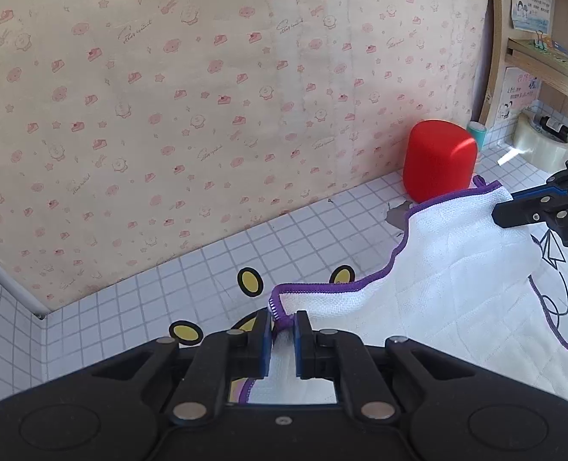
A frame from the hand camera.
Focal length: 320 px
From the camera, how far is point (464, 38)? Approximately 26.4 cm.
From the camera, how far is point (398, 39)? Approximately 24.1 cm.
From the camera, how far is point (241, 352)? Approximately 9.8 cm.
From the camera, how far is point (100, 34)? Approximately 14.4 cm.
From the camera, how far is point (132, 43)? Approximately 15.9 cm.
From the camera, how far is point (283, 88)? Approximately 23.8 cm.
